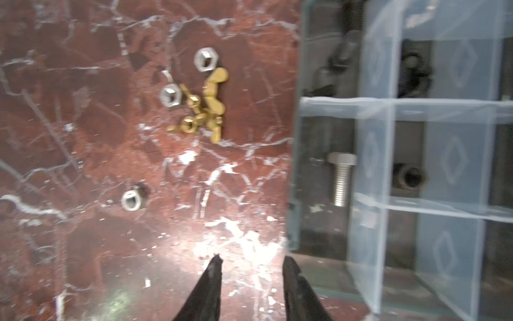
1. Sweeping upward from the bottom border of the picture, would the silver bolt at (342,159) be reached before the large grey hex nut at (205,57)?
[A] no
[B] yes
B
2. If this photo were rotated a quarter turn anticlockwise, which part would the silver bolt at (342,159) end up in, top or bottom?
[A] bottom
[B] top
B
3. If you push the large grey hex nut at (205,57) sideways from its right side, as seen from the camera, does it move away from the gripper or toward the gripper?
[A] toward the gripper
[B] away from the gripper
B
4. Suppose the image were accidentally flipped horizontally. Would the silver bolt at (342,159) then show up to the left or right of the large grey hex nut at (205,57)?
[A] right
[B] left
B
